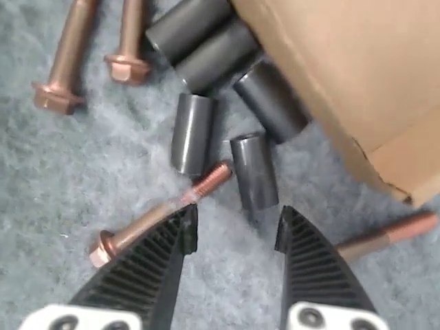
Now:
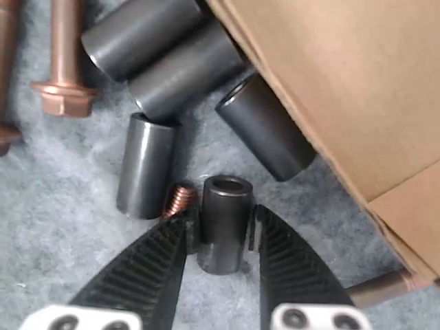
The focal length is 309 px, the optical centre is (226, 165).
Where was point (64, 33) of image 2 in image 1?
[133, 22]
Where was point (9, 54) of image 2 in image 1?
[85, 37]
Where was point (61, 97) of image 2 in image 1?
[129, 66]
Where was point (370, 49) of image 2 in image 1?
[349, 47]
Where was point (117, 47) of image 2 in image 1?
[173, 31]
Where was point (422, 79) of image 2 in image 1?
[387, 69]
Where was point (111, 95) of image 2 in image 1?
[156, 74]
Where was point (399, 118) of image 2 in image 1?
[373, 98]
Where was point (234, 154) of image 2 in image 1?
[248, 123]
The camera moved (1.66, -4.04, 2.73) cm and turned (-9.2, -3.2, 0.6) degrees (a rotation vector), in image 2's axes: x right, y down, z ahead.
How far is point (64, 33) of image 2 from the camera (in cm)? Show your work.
In image 1: (133, 22)
Lens distortion: small
Without the rotation = (133, 22) rotated by (9.2, 3.2, -0.6) degrees = (142, -40)
Parallax in x = 142 - 64 = 78 px
Pixels from centre = 142 - 226 = -84 px
Depth = (focal length * move right - pixels from centre * move ahead) / parallax = (309 * 1.66 - (-84) * 2.73) / 78 = (512.94 - (-229.32)) / 78 = 742.26 / 78 = 9.5 cm
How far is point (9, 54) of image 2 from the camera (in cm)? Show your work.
In image 1: (85, 37)
Lens distortion: small
Without the rotation = (85, 37) rotated by (9.2, 3.2, -0.6) degrees = (93, -20)
Parallax in x = 93 - 9 = 84 px
Pixels from centre = 93 - 226 = -133 px
Depth = (focal length * move right - pixels from centre * move ahead) / parallax = (309 * 1.66 - (-133) * 2.73) / 84 = (512.94 - (-363.09)) / 84 = 876.03 / 84 = 10.4 cm
